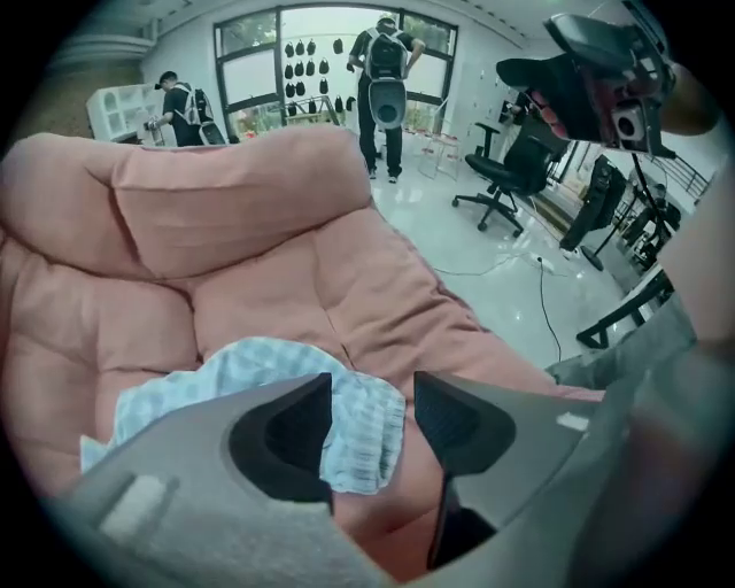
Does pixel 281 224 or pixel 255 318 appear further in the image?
pixel 281 224

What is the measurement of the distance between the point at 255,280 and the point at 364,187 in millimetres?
261

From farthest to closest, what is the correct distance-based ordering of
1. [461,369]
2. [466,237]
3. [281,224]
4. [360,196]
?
[466,237], [360,196], [281,224], [461,369]

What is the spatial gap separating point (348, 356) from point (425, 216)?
1334mm

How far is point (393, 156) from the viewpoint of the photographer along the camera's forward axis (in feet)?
5.17

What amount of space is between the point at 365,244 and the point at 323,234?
72 mm

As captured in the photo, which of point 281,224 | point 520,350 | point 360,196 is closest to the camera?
point 281,224

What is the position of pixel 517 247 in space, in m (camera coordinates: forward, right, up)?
(1.141, 1.166, 0.321)

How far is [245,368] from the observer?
139 millimetres

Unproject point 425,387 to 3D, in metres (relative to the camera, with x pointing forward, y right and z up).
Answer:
(0.079, 0.027, -0.051)

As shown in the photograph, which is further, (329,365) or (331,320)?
(331,320)

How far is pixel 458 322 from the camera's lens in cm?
21.8

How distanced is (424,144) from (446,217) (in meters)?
1.88

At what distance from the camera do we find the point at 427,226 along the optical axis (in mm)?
1201

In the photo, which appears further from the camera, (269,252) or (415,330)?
(269,252)

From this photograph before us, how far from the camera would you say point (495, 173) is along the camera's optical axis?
925mm

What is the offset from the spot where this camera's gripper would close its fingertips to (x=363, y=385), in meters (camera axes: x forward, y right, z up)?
(0.058, -0.017, -0.050)

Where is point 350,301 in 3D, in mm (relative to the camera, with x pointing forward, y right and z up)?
(244, -30, -20)

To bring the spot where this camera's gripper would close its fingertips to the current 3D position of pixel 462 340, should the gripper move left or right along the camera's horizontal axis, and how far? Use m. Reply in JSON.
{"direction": "right", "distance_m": 0.106}

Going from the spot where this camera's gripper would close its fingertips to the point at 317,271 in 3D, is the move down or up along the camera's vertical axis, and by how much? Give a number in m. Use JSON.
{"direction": "up", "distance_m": 0.078}

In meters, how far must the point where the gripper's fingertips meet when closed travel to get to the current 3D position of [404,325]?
0.12

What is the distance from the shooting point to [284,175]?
0.703 ft

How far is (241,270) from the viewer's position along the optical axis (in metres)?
0.23

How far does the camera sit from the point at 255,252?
0.25m

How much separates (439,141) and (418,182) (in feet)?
3.73

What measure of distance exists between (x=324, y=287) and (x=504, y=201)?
2137mm

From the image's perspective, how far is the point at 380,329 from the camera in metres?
0.22
